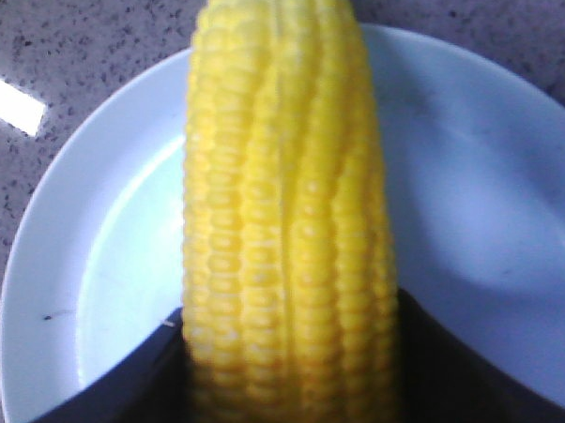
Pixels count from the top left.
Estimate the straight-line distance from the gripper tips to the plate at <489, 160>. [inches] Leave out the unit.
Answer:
2.7
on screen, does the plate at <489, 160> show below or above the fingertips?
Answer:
above
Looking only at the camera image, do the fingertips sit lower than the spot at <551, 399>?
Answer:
no
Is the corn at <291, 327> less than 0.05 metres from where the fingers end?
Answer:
yes
